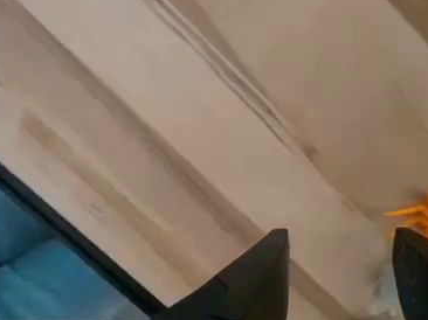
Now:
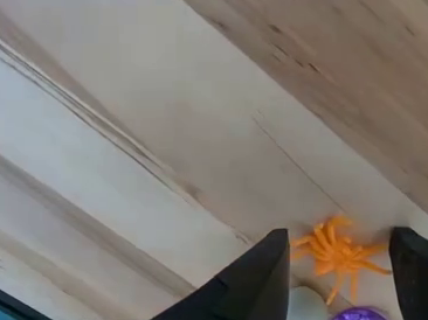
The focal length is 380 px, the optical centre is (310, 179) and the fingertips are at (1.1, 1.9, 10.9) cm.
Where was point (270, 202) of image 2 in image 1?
[390, 168]
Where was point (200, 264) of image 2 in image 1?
[302, 227]
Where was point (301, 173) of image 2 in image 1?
out of view
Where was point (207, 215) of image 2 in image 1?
[317, 177]
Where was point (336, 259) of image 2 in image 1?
out of view
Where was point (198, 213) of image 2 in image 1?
[309, 174]
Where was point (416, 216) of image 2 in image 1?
out of view
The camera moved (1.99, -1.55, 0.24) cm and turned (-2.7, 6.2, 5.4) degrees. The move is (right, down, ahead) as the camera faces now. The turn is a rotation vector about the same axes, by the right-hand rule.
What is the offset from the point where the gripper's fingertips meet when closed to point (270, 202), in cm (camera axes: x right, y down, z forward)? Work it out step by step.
Match in image 1: (390, 168)
Lens distortion: small
Without the rotation = (390, 168) rotated by (2.7, -6.2, -5.4) degrees = (346, 145)
Disparity in x = 346 - 270 = 76 px
Pixels from centre = 346 - 310 = 36 px
Depth = (focal length * move right - pixels from centre * move ahead) / disparity = (380 * 1.99 - 36 * 0.24) / 76 = (756.2 - 8.64) / 76 = 747.56 / 76 = 9.8 cm
Right of the camera = (x - centre x) * depth / focal length = (270 - 310) * 9.8 / 380 = -1.0 cm
Down from the camera = (y - centre y) * depth / focal length = (202 - 179) * 9.8 / 380 = 0.6 cm
From the fingertips = (right, down, depth) - fingertips = (-1.0, 0.6, 9.8) - (1.1, 1.9, 10.9) = (-2.1, -1.3, -1.1) cm
Between the fingers? maybe
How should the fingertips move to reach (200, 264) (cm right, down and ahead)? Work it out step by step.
Match in image 1: (302, 227)
Lens distortion: small
Without the rotation = (302, 227) rotated by (2.7, -6.2, -5.4) degrees = (265, 212)
Disparity in x = 265 - 200 = 65 px
Pixels from centre = 265 - 310 = -45 px
Depth = (focal length * move right - pixels from centre * move ahead) / disparity = (380 * 1.99 - (-45) * 0.24) / 65 = (756.2 - (-10.8)) / 65 = 767 / 65 = 11.8 cm
Right of the camera = (x - centre x) * depth / focal length = (200 - 310) * 11.8 / 380 = -3.4 cm
Down from the camera = (y - centre y) * depth / focal length = (264 - 179) * 11.8 / 380 = 2.6 cm
From the fingertips = (right, down, depth) - fingertips = (-3.4, 2.6, 11.8) - (1.1, 1.9, 10.9) = (-4.5, 0.7, 0.9) cm
Between the fingers? maybe
